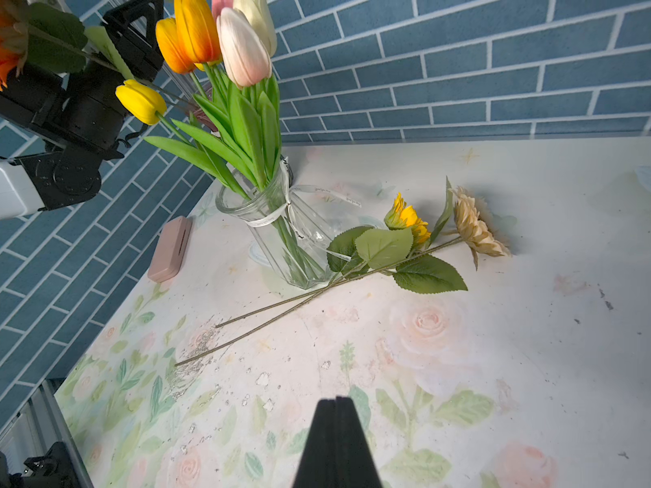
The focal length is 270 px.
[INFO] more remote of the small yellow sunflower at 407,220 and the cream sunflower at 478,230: the small yellow sunflower
